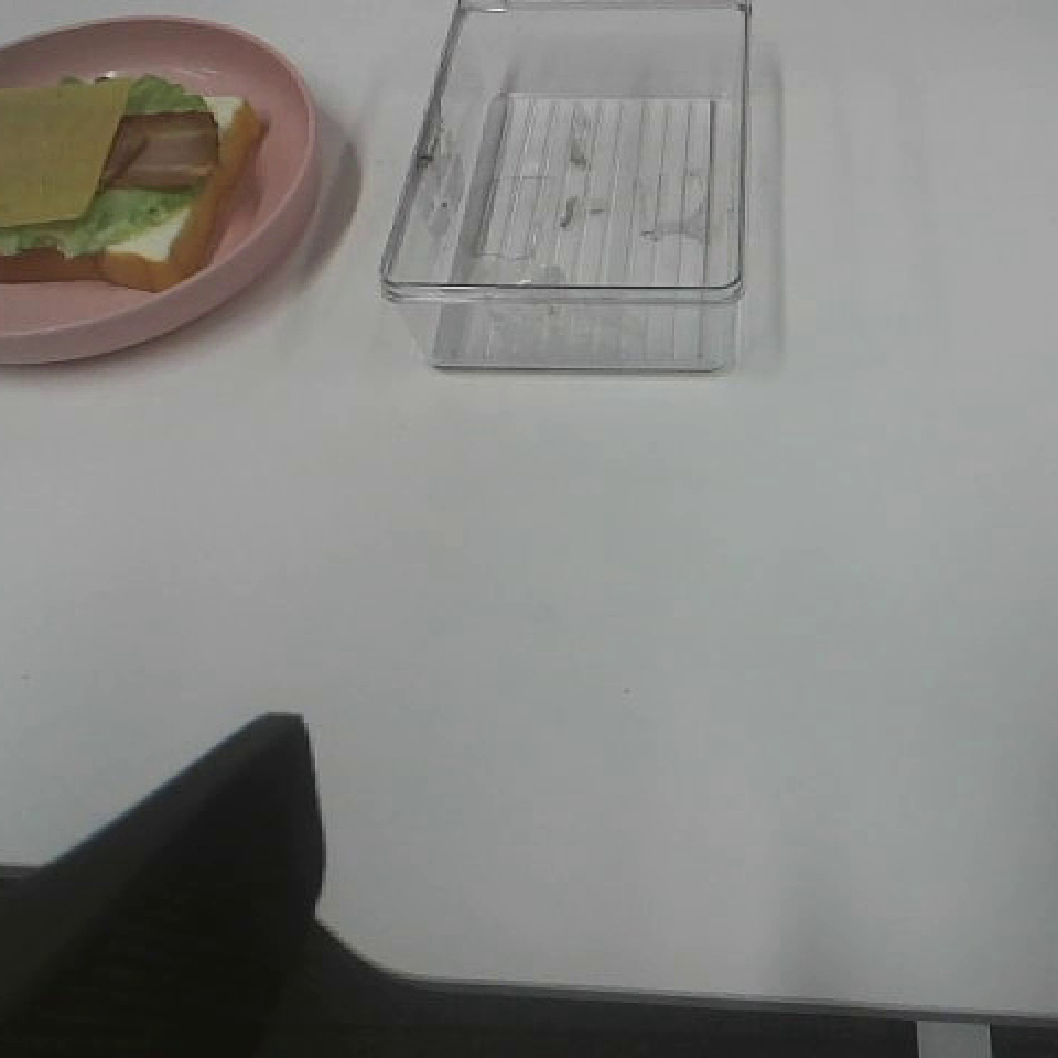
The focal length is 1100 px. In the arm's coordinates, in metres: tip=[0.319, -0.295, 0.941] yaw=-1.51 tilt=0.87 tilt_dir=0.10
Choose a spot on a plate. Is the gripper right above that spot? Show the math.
Plate: pixel (20, 320)
Spot straight below the gripper: (687, 972)
Error right in the picture ≈ -0.267 m
Error up in the picture ≈ 0.247 m
Picture right, in the arm's axes = (cos(yaw), sin(yaw)) = (cos(-1.51), sin(-1.51)) = (0.061, -0.998)
Picture up, in the arm's axes = (-sin(yaw), cos(yaw)) = (0.998, 0.061)
Move = error right × picture right + error up × picture up = -0.267 × (0.061, -0.998) + 0.247 × (0.998, 0.061) = (0.230, 0.282) m
Goal = tip + move = (0.319, -0.295) + (0.230, 0.282) = (0.549, -0.013) m
Length of the move = √(0.230² + 0.282²) = 0.364 m
Lined up (within 0.02 m)? 0.364 ≥ 0.02, so no
